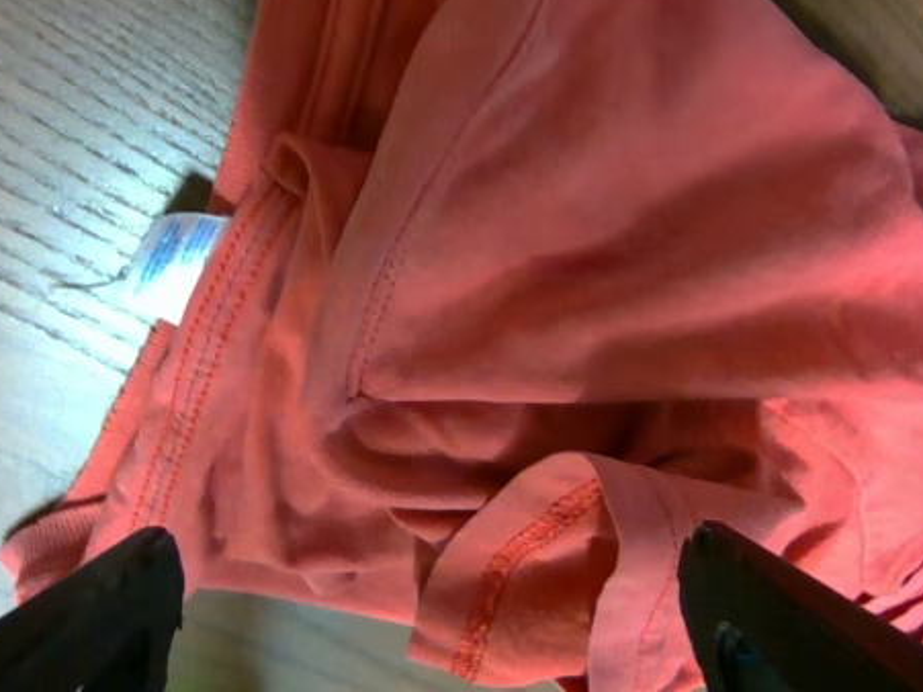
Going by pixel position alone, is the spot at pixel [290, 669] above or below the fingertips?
Below.
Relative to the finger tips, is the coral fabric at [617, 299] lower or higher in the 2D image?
Higher.
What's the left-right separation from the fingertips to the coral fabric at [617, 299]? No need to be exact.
Right 4 centimetres.
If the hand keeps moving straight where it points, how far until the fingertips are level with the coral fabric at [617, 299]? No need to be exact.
7 centimetres.
